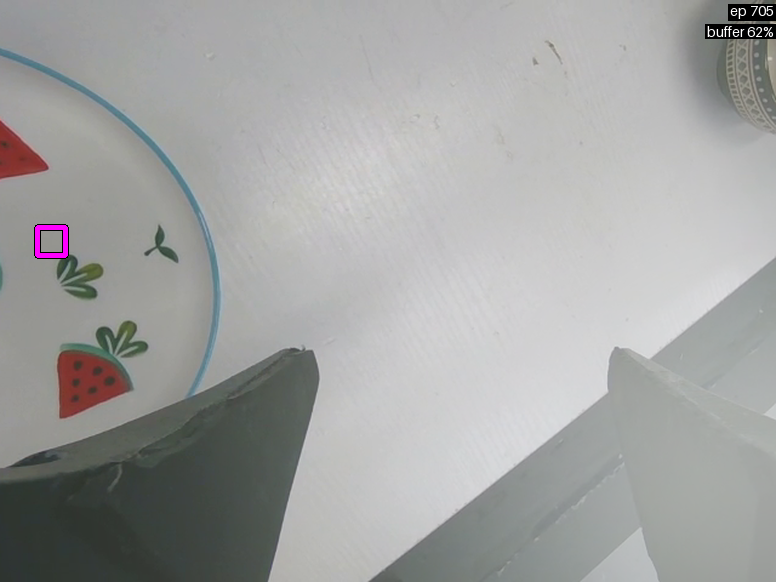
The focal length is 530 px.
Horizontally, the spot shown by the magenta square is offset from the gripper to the left.
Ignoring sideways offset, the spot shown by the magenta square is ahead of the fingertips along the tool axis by 0.087 meters.
